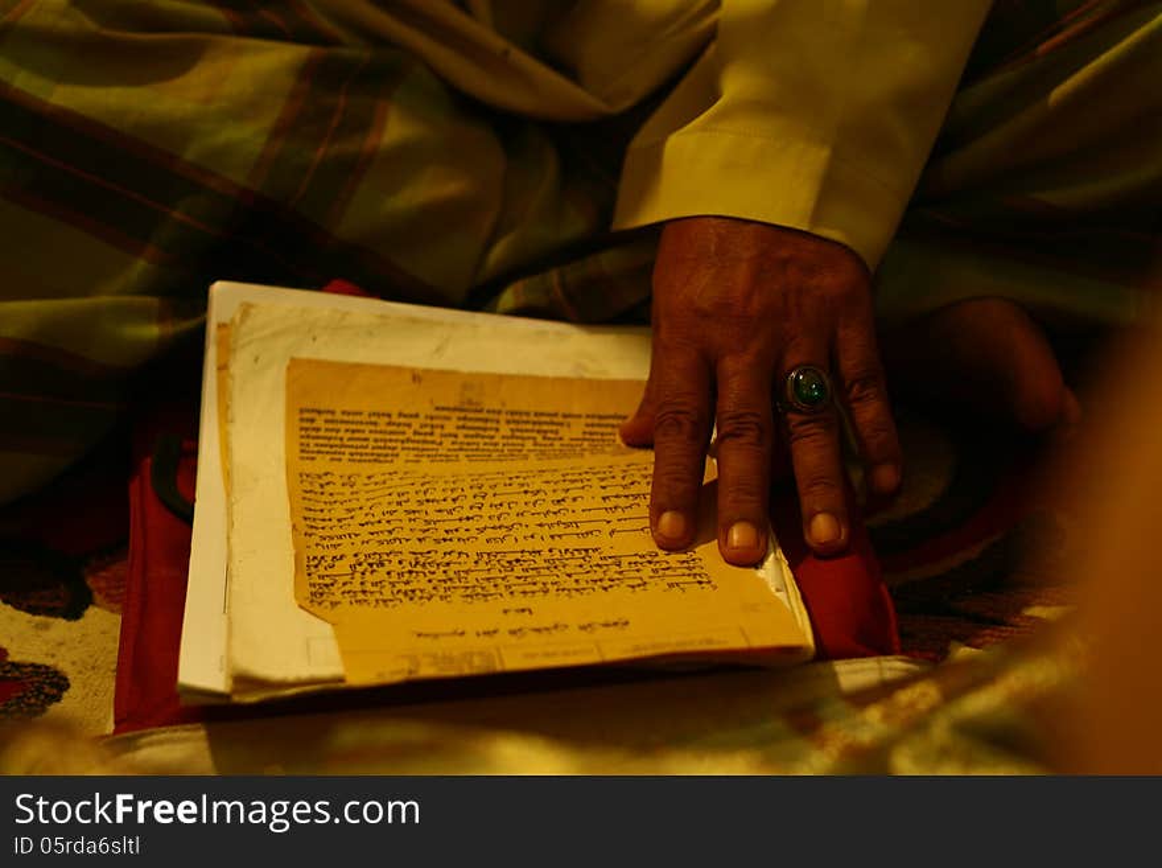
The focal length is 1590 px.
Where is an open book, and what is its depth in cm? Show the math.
Position in the image: (437, 505)
Edges: (200, 452), (796, 589)
Size in pixels = √((796 − 200)² + (589 − 452)²) = 612 px
True size ≈ 28.0 cm
Distance = focal length × true size ÷ size in pixels = 1590 × 28.0 ÷ 612 = 72.7 cm
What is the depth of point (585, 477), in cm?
76.7
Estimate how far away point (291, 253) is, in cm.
90.4
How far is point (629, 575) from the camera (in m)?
0.70
